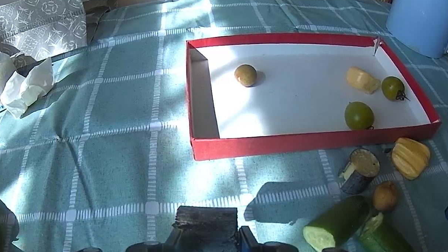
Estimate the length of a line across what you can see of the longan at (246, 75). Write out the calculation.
True size ≈ 3.0 cm
Edge pixels: (238, 66), (255, 84)
Size in pixels = √((255 − 238)² + (84 − 66)²) = 25 px
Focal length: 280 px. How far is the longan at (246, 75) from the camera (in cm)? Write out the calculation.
Depth = focal length × true size ÷ size in pixels = 280 × 3.0 ÷ 25 = 33.6 cm
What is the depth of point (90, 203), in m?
0.258
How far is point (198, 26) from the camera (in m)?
0.439
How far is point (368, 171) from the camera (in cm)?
22.9
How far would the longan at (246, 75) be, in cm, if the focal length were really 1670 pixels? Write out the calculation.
Depth = focal length × true size ÷ size in pixels = 1670 × 3.0 ÷ 25 = 200.4 cm
